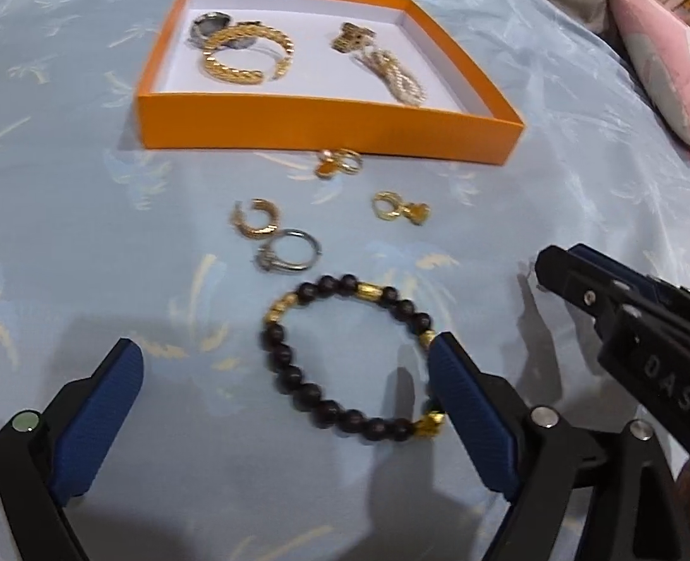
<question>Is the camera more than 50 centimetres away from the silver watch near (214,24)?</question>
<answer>no</answer>
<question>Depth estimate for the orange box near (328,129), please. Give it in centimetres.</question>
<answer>Somewhere near 17.5 centimetres.</answer>
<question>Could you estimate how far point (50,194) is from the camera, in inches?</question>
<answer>That's 5.3 inches.</answer>
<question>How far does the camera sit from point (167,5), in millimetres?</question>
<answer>About 263 millimetres from the camera.</answer>
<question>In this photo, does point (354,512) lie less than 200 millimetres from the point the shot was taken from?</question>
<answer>yes</answer>
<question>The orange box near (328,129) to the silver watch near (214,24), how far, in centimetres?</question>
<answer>About 14.3 centimetres, straight-line.</answer>
